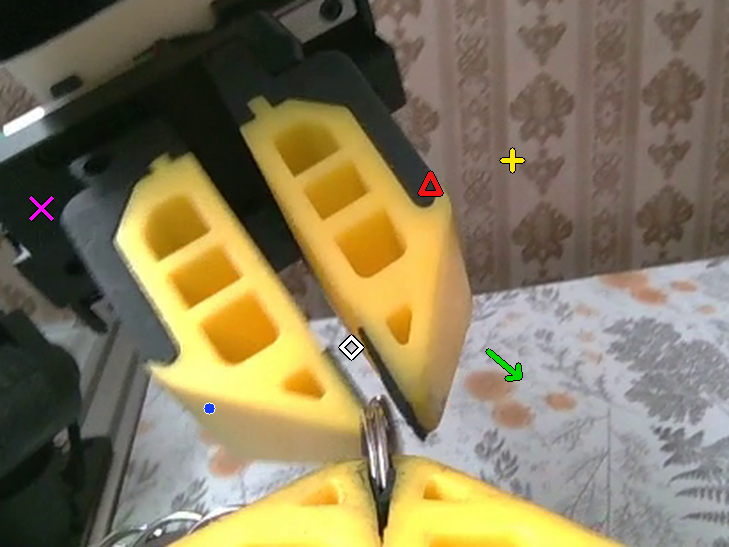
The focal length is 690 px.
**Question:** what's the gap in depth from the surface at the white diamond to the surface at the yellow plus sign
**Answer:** The surface at the yellow plus sign is farther by 10 cm.

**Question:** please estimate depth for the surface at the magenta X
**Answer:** Around 15 cm.

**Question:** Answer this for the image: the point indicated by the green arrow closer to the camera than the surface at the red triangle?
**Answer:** no

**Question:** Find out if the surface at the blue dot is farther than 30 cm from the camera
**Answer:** no

